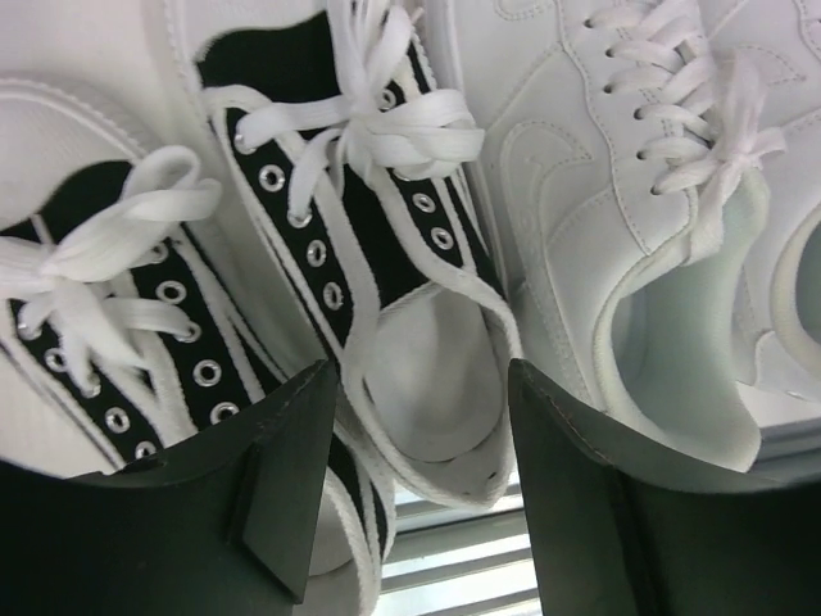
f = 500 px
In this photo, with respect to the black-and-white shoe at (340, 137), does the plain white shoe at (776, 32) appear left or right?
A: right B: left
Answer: A
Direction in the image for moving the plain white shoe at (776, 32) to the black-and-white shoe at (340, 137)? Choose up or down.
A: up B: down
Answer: B
